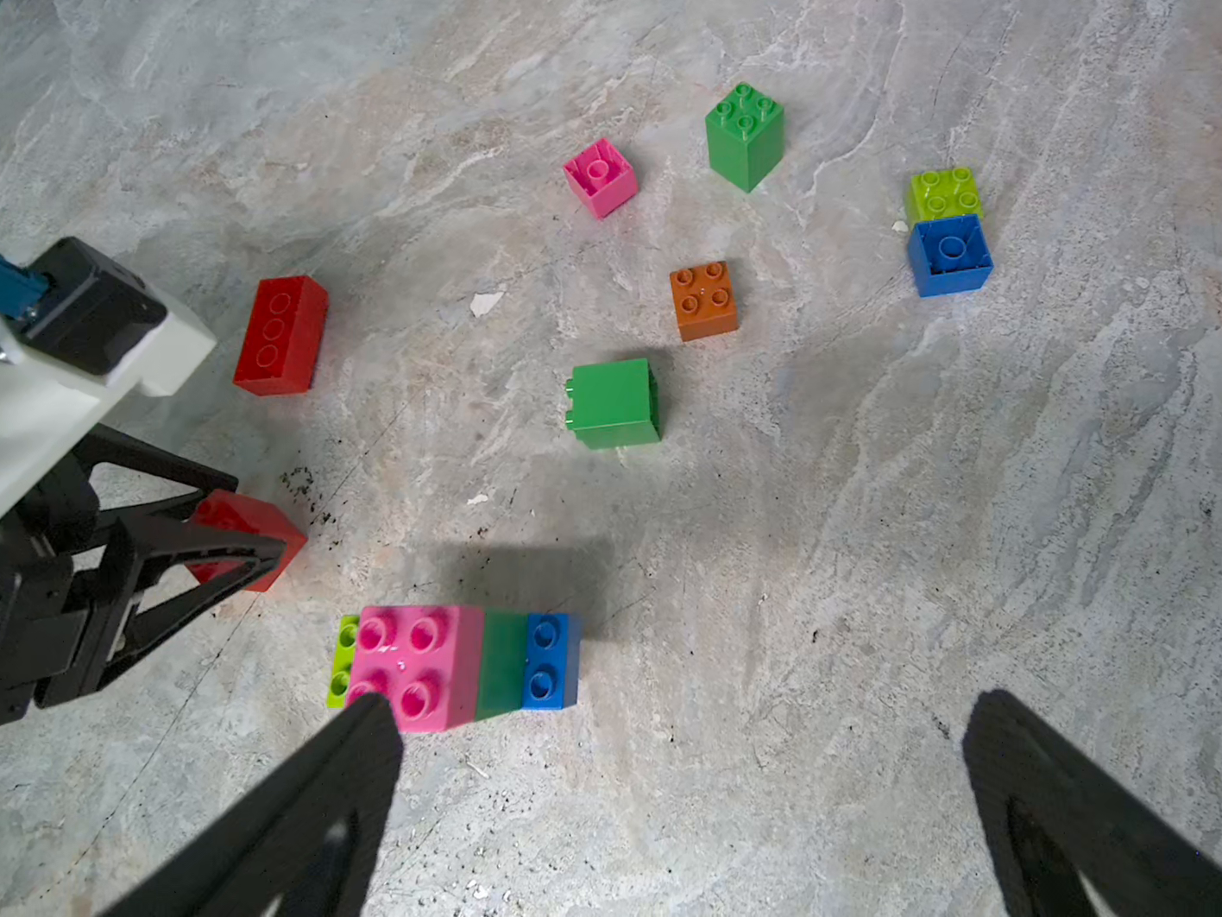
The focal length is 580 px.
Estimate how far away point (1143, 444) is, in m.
0.284
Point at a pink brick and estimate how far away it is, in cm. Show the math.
Pixel: (414, 645)
Edges: (353, 661), (478, 673)
Span in the image = √((478 - 353)² + (673 - 661)²) = 126 px
Real span ≈ 3.7 cm
Distance from the camera = focal length × real span / span in the image = 580 × 3.7 / 126 = 17.0 cm
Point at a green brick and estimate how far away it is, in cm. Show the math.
Pixel: (748, 120)
Edges: (710, 113), (779, 159)
Span in the image = √((779 - 710)² + (159 - 113)²) = 83 px
Real span ≈ 5.2 cm
Distance from the camera = focal length × real span / span in the image = 580 × 5.2 / 83 = 36.3 cm
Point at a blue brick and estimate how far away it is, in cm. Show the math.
Pixel: (949, 256)
Edges: (910, 262), (988, 249)
Span in the image = √((988 - 910)² + (262 - 249)²) = 79 px
Real span ≈ 4.2 cm
Distance from the camera = focal length × real span / span in the image = 580 × 4.2 / 79 = 30.8 cm
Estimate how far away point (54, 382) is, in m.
0.189
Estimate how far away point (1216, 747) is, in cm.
23.7
